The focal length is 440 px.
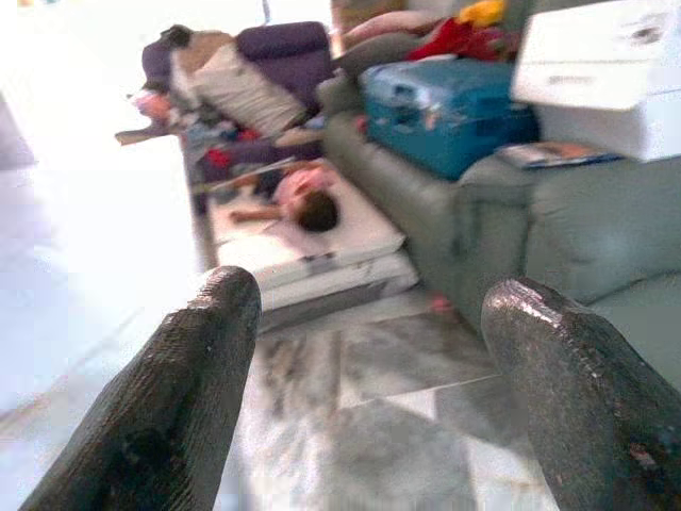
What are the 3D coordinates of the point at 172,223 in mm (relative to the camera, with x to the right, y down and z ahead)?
(-179, -32, 456)

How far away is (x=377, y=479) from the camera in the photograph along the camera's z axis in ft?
3.10

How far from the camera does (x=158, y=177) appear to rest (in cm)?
60.7

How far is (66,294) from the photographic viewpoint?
35.2 cm

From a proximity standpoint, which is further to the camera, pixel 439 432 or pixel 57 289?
pixel 439 432

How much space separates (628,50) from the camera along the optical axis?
0.80 metres

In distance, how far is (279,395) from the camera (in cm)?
117.5

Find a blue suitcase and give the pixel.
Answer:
[447,106]

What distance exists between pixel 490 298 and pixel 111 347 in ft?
0.86

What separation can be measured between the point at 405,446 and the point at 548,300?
1.03 metres

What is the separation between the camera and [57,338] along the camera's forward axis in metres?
0.30

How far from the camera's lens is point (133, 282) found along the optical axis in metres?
0.35

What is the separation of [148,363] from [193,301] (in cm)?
1.8

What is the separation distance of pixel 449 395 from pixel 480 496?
0.863 ft

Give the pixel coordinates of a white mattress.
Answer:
(342, 240)

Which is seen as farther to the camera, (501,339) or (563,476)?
(501,339)

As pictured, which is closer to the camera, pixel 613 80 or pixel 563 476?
pixel 563 476

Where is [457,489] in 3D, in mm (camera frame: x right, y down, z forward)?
(241, 498, 908)

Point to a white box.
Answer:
[607, 73]

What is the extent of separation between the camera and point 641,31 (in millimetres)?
774
